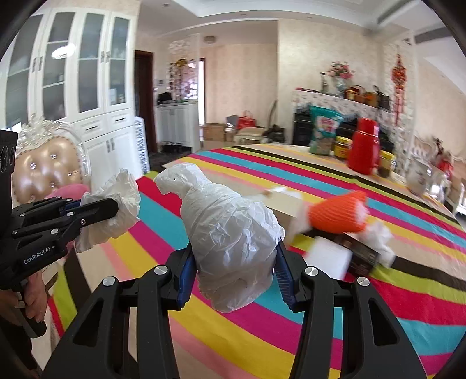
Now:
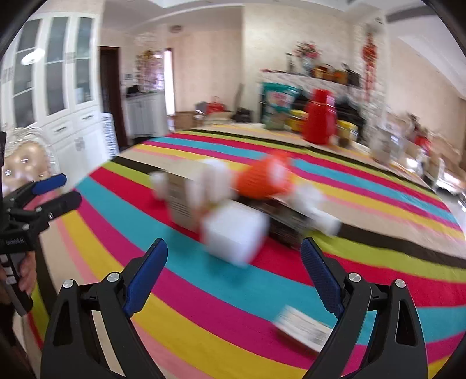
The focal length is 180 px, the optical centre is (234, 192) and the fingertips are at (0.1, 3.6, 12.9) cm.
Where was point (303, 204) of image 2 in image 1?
[378, 242]
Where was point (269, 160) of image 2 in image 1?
[353, 200]
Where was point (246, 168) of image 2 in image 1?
[318, 201]
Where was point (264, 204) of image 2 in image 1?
[338, 238]
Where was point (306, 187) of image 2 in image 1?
[380, 226]
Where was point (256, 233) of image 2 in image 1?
[344, 268]
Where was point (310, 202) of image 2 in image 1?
[381, 240]
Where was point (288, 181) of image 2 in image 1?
[365, 220]
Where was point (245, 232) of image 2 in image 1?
[338, 268]
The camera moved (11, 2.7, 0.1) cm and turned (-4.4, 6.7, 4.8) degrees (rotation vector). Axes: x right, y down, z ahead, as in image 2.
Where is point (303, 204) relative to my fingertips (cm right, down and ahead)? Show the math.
In image 1: (378, 242)
Lens distortion: too large to triangulate
Estimated depth ≈ 24.5 cm
Right of the camera ≈ 10.0 cm
Down from the camera ≈ 1.7 cm
From the fingertips = (right, down, depth) - fingertips = (10.0, 1.7, 24.5) - (0.1, 3.6, 12.9) = (9.9, -1.9, 11.6) cm
Between the fingers? no
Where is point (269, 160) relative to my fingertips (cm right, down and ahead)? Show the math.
In image 1: (353, 200)
Lens distortion: too large to triangulate
Estimated depth ≈ 26.9 cm
Right of the camera ≈ 5.3 cm
Down from the camera ≈ -5.0 cm
From the fingertips = (right, down, depth) - fingertips = (5.3, -5.0, 26.9) - (0.1, 3.6, 12.9) = (5.2, -8.6, 14.0) cm
Between the fingers? no
